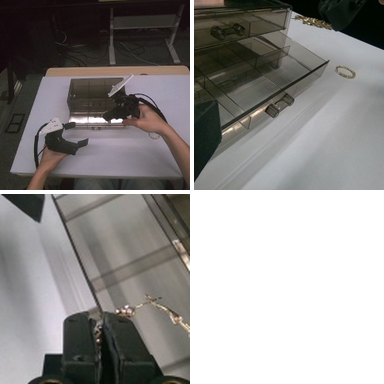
[request] depth of pixel (64, 293)
a. 535 millimeters b. 263 millimeters
[reply] b
[request] dist pixel (64, 293) to pixel (13, 330)?
a. 115 millimeters b. 79 millimeters c. 54 millimeters
[reply] c
[request] What's farther from the viewpoint: pixel (83, 369) or pixel (34, 224)?
a. pixel (83, 369) b. pixel (34, 224)
[reply] b
[request] Give the depth of pixel (183, 359) relative to the camera.
a. 224 millimeters b. 363 millimeters c. 138 millimeters
[reply] a
